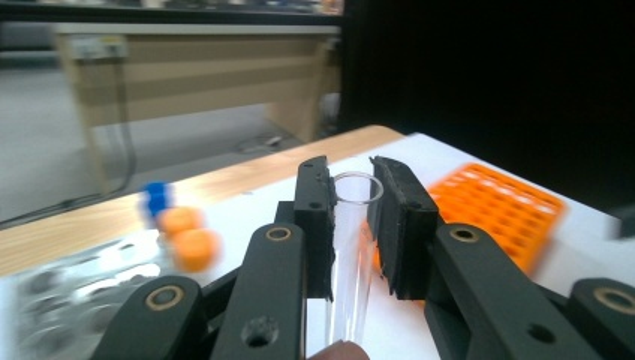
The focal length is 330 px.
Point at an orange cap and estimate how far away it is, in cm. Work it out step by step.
Position in the image: (195, 243)
Opposite edges: (196, 230), (196, 270)
Span in pixels = 270 - 230 = 40 px
Real span ≈ 2.0 cm
Depth = focal length × real span / span in pixels = 330 × 2.0 / 40 = 16.5 cm
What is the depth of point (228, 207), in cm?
39.2
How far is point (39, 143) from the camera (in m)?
1.836
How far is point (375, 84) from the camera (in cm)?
148.9
